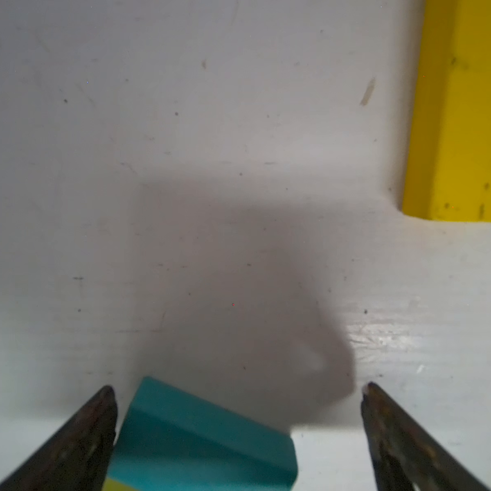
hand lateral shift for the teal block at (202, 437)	Left by 1.1 centimetres
